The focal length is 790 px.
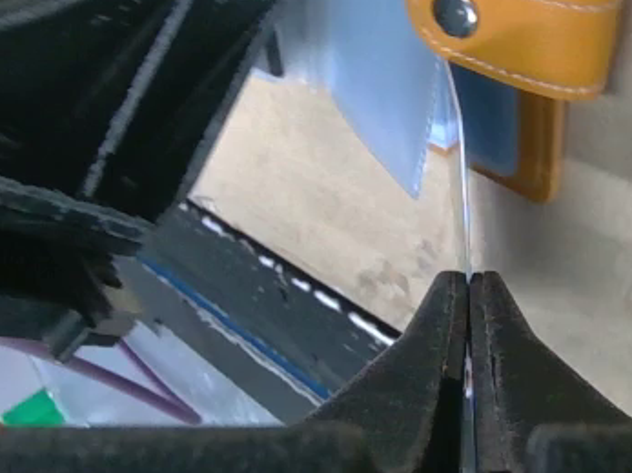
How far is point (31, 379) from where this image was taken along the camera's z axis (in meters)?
1.138

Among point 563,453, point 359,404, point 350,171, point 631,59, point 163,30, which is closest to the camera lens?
point 563,453

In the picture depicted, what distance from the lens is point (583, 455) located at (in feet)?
0.107

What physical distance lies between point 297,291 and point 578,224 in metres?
0.153

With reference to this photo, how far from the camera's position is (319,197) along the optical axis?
26.2 centimetres

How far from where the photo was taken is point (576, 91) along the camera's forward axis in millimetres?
133

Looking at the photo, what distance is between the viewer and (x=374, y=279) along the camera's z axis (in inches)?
10.39

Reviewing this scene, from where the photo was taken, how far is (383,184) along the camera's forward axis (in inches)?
9.03

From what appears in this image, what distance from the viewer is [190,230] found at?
0.364m

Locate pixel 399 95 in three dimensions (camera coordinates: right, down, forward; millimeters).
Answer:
(20, -33, 182)

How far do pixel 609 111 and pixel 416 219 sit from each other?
84 millimetres

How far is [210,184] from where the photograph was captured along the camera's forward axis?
327 mm

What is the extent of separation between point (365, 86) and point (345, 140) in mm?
40

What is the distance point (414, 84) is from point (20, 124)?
78 mm

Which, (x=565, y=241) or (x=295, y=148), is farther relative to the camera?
(x=295, y=148)

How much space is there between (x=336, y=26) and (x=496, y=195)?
2.23 inches

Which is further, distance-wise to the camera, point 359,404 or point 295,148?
point 295,148

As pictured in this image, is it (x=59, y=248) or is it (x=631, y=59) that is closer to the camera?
(x=631, y=59)

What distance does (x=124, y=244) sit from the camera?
7.03 inches

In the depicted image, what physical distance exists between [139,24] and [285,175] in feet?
0.383

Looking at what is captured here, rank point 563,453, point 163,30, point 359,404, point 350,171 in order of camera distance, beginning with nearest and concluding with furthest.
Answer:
1. point 563,453
2. point 359,404
3. point 163,30
4. point 350,171

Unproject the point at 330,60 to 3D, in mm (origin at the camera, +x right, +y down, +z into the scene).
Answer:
(4, -45, 203)

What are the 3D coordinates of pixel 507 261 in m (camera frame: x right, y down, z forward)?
(0.050, 0.006, 0.201)
